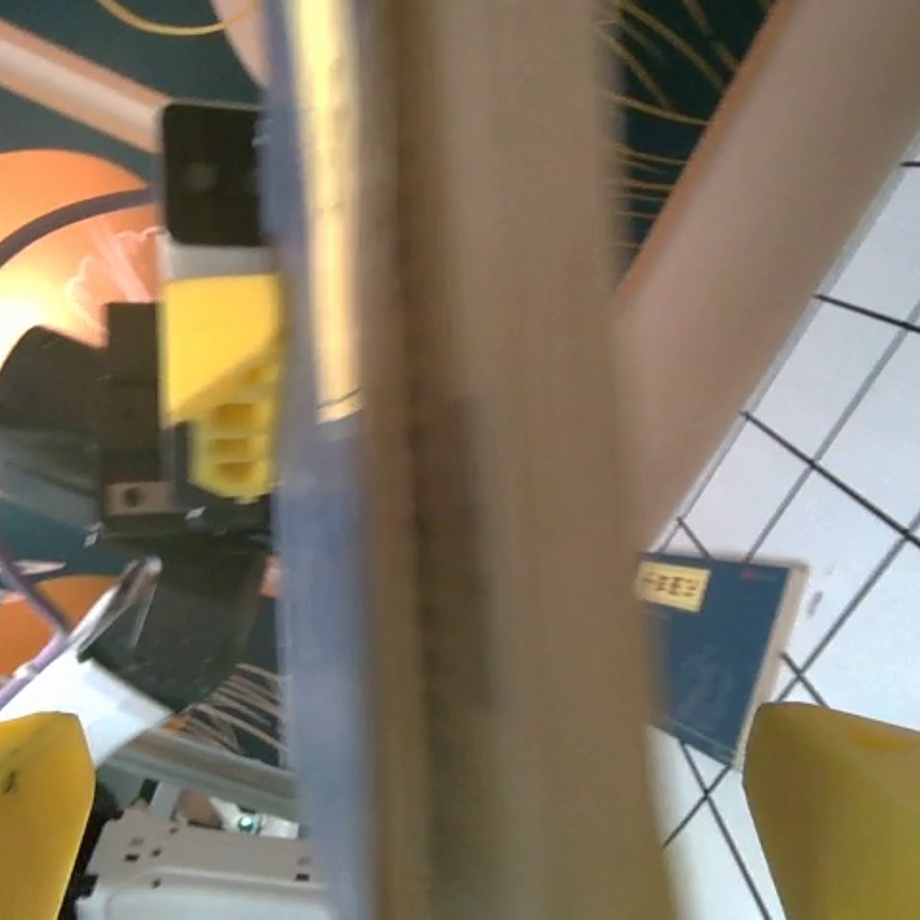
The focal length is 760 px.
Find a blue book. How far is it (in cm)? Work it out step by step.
Location: (721, 612)
Edges: (707, 754), (722, 559)
Apparent size = √((722 - 707)² + (754 - 559)²) = 196 px
Physical size ≈ 13.2 cm
Depth = focal length × physical size / apparent size = 760 × 13.2 / 196 = 51.2 cm
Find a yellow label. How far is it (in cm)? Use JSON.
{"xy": [675, 585], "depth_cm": 57.3}
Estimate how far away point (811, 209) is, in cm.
59.9
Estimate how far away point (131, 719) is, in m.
0.341
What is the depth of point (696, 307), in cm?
63.0
